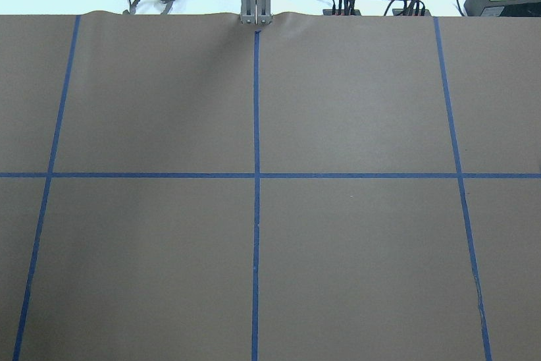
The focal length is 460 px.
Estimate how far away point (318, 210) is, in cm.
87.6
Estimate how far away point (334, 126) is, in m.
0.940
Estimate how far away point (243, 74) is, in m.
0.986
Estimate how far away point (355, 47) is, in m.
1.020
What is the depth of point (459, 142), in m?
0.934
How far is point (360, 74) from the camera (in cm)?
98.7
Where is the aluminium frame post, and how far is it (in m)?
(255, 9), 0.987 m
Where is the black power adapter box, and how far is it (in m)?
(476, 5), 1.142 m
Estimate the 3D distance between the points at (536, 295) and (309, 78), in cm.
61.2
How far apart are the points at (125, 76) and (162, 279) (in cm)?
46.0
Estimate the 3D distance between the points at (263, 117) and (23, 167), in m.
0.483
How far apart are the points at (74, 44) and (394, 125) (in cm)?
71.5
